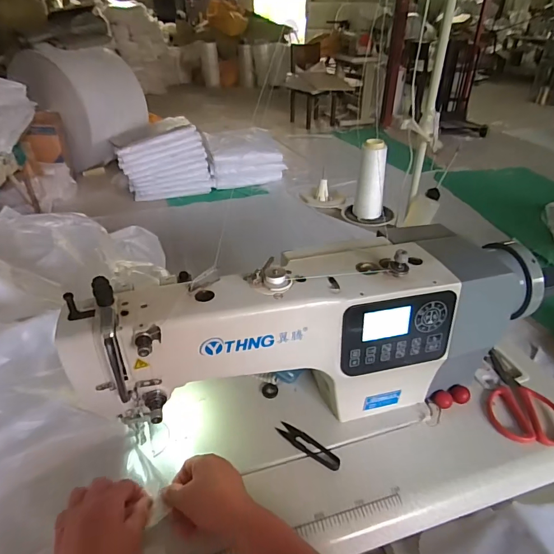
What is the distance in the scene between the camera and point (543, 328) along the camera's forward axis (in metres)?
1.812

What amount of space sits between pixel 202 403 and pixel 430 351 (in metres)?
0.339

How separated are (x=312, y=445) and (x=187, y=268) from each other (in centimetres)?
190.8

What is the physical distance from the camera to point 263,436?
563 mm

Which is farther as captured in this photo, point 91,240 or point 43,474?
point 91,240

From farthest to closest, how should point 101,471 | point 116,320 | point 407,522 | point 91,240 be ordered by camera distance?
point 91,240, point 101,471, point 407,522, point 116,320

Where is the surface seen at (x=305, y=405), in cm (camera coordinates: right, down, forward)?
(4.4, 19.7, 60.4)

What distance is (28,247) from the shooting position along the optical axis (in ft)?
4.285

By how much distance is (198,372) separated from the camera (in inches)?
17.89

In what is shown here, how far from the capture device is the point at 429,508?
0.483m

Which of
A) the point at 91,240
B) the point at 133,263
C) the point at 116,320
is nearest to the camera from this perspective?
the point at 116,320

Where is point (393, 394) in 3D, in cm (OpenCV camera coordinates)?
(17.0, 17.2, 57.3)

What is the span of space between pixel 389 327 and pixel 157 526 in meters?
0.353

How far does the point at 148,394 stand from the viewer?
0.451 m

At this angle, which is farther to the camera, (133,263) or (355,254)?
(133,263)

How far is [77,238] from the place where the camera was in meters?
1.402

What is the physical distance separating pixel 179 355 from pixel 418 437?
359mm

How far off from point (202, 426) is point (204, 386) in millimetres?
61

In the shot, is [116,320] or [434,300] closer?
[116,320]

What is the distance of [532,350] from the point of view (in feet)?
6.056

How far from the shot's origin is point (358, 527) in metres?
0.470

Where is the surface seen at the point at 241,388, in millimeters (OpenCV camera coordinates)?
(-55, 176, 624)

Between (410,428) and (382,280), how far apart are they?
0.241 metres
